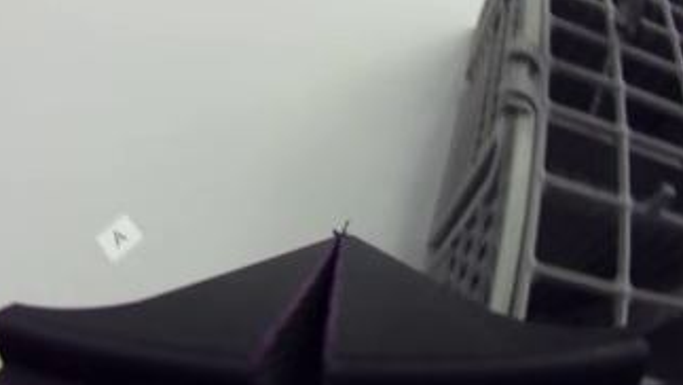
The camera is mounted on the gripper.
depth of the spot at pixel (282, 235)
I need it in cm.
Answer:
19.9 centimetres
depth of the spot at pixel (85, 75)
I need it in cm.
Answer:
22.7 centimetres
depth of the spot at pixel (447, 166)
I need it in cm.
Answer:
21.6 centimetres
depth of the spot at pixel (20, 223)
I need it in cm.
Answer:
18.8 centimetres
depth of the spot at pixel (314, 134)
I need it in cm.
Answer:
22.2 centimetres
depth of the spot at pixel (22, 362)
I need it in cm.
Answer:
4.1 centimetres
